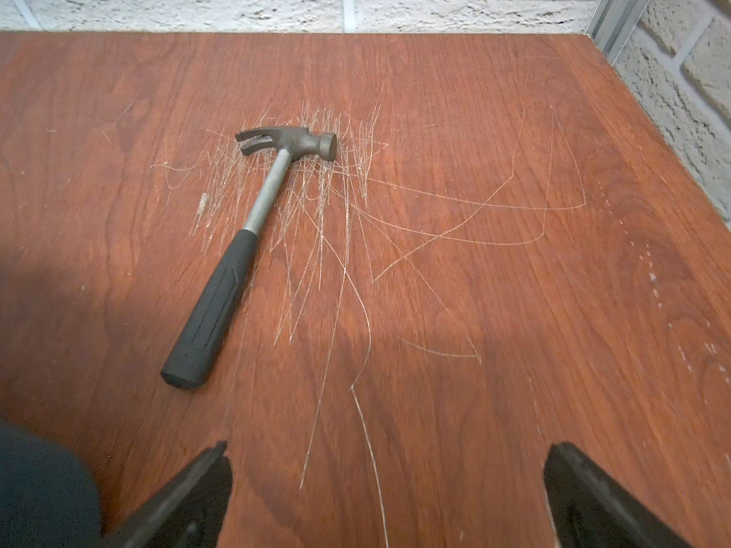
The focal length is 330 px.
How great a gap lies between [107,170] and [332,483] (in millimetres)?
221

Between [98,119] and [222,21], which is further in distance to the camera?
[222,21]

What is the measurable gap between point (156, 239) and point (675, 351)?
27.8cm

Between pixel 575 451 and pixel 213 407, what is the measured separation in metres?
0.136

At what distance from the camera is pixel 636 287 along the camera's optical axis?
0.561 ft

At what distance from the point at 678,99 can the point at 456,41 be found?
0.215 meters

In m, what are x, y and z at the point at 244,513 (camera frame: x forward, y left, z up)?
(0.127, 0.044, -0.083)

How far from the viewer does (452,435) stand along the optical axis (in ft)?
0.450

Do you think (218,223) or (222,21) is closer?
(218,223)

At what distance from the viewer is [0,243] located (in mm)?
198

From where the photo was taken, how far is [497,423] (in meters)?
0.139

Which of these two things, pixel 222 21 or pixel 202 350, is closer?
pixel 202 350

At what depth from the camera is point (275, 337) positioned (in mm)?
162

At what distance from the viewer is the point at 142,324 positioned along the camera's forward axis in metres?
0.170

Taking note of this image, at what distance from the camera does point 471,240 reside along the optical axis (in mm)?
187

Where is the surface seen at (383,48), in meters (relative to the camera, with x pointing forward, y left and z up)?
(0.295, -0.017, 0.185)

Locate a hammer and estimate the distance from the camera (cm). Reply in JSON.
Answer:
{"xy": [249, 235], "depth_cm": 18.1}

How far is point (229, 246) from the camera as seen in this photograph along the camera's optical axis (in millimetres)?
178
